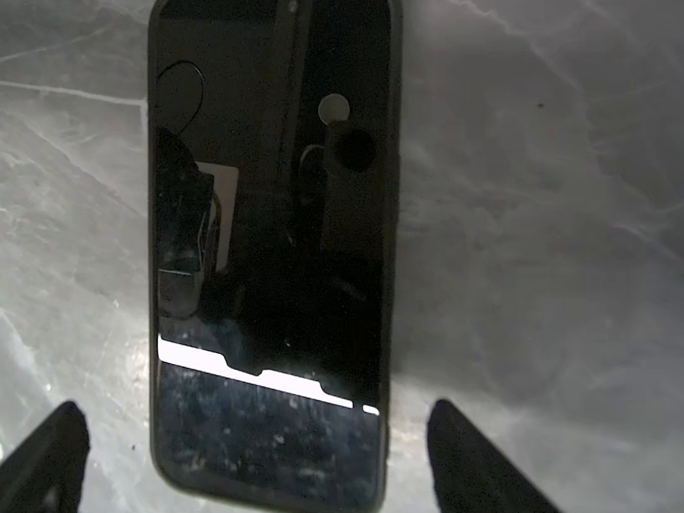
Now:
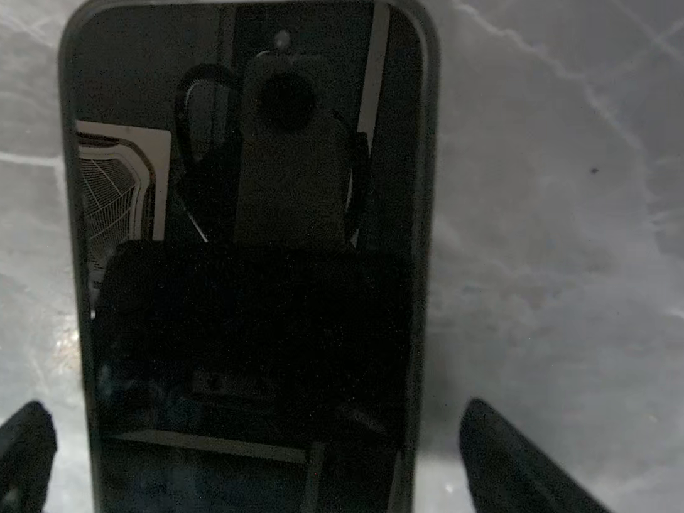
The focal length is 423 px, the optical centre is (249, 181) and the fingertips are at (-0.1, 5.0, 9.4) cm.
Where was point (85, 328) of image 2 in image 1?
[152, 224]
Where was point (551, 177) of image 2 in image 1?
[504, 111]
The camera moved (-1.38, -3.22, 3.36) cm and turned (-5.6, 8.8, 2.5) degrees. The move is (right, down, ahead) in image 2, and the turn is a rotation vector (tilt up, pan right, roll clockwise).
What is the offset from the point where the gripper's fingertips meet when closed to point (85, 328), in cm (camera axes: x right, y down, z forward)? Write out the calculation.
Same point in image 1: (152, 224)
Lens distortion: small
With the camera's turn undone = (152, 224) rotated by (5.6, -8.8, -2.5) degrees = (82, 189)
Disparity in y = 189 - 328 = -139 px
Pixels from centre = 189 - 181 = 8 px
Depth = (focal length · move down - pixels from centre · move ahead) / disparity = (423 · (-3.22) - 8 · 3.36) / (-139) = (-1362.06 - 26.88) / (-139) = -1388.94 / (-139) = 10.0 cm
Right of the camera ≈ -3.9 cm
Down from the camera ≈ 3.3 cm
From the fingertips = (right, down, depth) - fingertips = (-3.9, 3.3, 10.0) - (-0.1, 5.0, 9.4) = (-3.8, -1.7, 0.6) cm
Is that point where the fingertips would close? maybe
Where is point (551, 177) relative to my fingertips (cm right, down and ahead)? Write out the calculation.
Same point in image 1: (504, 111)
Lens distortion: small
With the camera's turn undone = (504, 111) rotated by (5.6, -8.8, -2.5) degrees = (423, 65)
Disparity in x = 423 - 551 = -128 px
Pixels from centre = 423 - 249 = 174 px
Depth = (focal length · move right - pixels from centre · move ahead) / disparity = (423 · (-1.38) - 174 · 3.36) / (-128) = (-583.74 - 584.64) / (-128) = -1168.38 / (-128) = 9.1 cm
Right of the camera = (x - centre x) · depth / focal length = (551 - 249) · 9.1 / 423 = 6.5 cm
Down from the camera = (y - centre y) · depth / focal length = (177 - 181) · 9.1 / 423 = -0.1 cm
From the fingertips = (right, down, depth) - fingertips = (6.5, -0.1, 9.1) - (-0.1, 5.0, 9.4) = (6.6, -5.1, -0.3) cm
Is that point where the fingertips would close? no
